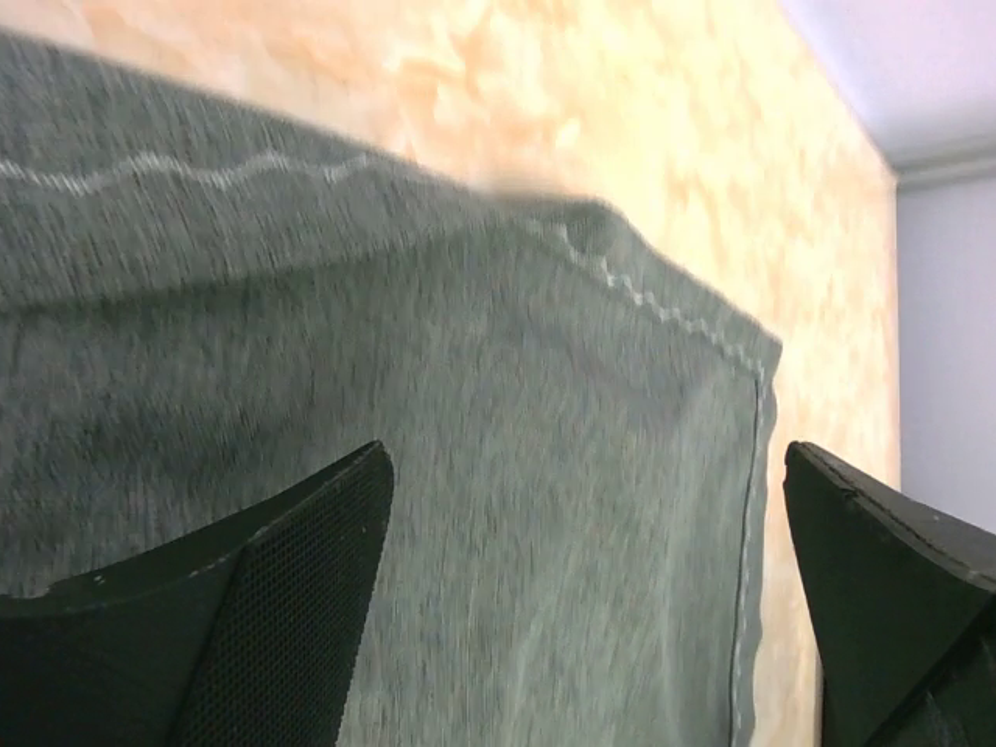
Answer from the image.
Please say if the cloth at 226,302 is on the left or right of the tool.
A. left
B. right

A. left

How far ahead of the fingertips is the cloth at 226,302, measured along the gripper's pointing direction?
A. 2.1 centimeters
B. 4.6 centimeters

A. 2.1 centimeters

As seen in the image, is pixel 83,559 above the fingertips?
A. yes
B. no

B. no

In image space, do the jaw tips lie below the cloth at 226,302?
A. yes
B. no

A. yes

